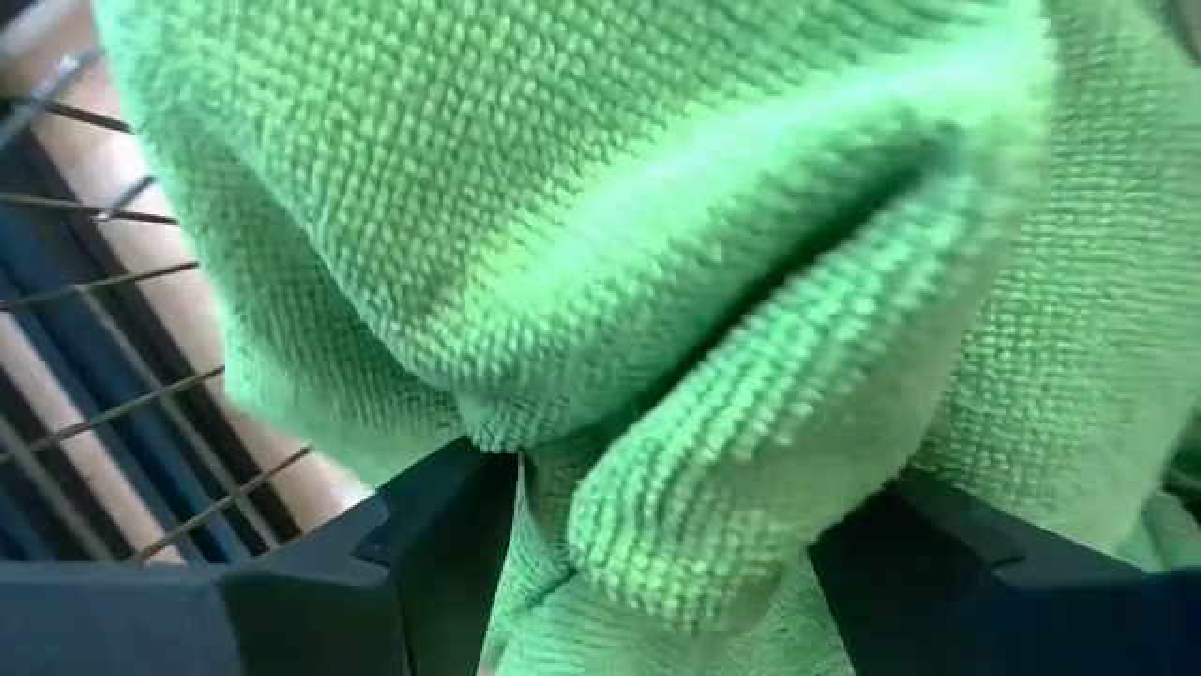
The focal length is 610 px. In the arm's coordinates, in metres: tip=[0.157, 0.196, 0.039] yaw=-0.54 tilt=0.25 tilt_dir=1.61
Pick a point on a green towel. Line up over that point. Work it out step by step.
Green towel: pixel (744, 250)
Going straight down, the gripper lands at: (660, 449)
Error right in the picture ≈ 0.010 m
Error up in the picture ≈ 0.035 m
Picture right, in the arm's axes = (cos(yaw), sin(yaw)) = (cos(-0.54), sin(-0.54)) = (0.858, -0.514)
Picture up, in the arm's axes = (-sin(yaw), cos(yaw)) = (0.514, 0.858)
Move = error right × picture right + error up × picture up = 0.010 × (0.858, -0.514) + 0.035 × (0.514, 0.858) = (0.027, 0.025) m
New position = tip + move = (0.157, 0.196) + (0.027, 0.025) = (0.184, 0.221) m
Distance to move = √(0.027² + 0.025²) = 0.037 m
Already lined up (within 0.02 m)? 0.037 ≥ 0.02, so no
